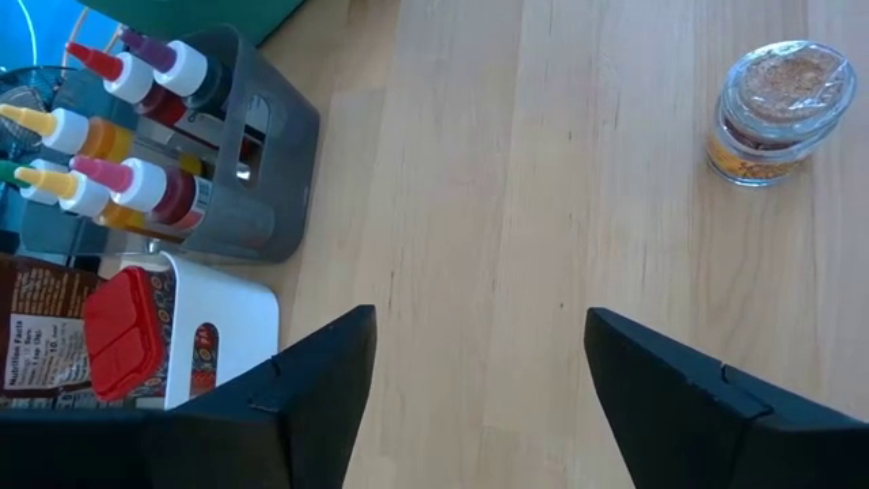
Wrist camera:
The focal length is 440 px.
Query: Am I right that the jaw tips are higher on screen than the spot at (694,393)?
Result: Yes.
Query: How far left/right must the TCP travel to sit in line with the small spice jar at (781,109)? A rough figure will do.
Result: Right 113 mm.
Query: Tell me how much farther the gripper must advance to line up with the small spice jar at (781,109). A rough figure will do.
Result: 68 mm.
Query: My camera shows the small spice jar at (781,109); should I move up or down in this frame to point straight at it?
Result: Up.
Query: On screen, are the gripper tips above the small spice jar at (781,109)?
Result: No.
